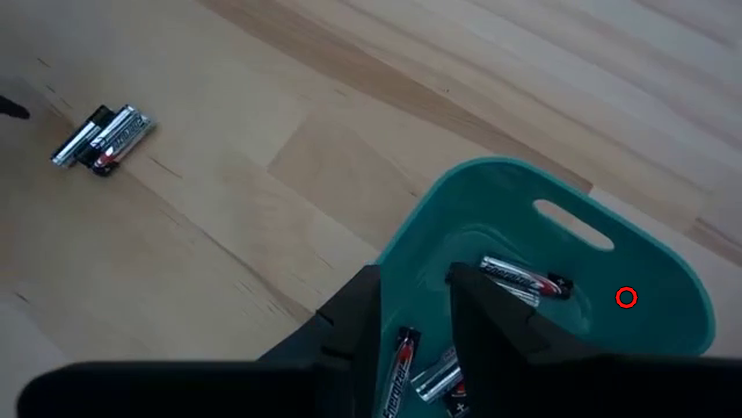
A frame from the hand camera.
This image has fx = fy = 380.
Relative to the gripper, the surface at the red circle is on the right.
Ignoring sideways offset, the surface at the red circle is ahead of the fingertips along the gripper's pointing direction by 3.4cm.
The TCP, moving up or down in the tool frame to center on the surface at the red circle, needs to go 3.0cm down.
